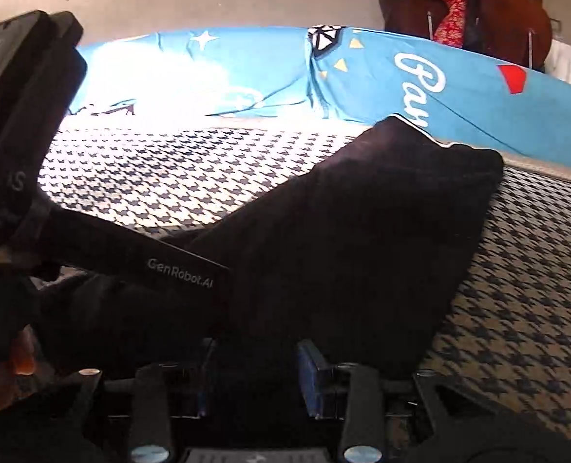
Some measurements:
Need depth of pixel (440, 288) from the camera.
In camera coordinates, pixel (440, 288) has a depth of 233 millimeters.
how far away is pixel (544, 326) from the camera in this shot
The estimated depth of pixel (544, 326) from the camera is 208 millimeters.
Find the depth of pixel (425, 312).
From the lens, pixel (425, 312) is about 214 millimeters away.
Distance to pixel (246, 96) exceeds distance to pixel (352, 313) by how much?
Depth-wise, pixel (246, 96) exceeds pixel (352, 313) by 352 millimeters.
